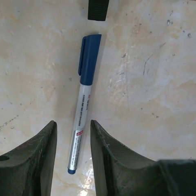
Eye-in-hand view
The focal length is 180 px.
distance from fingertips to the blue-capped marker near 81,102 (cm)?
2.2 cm
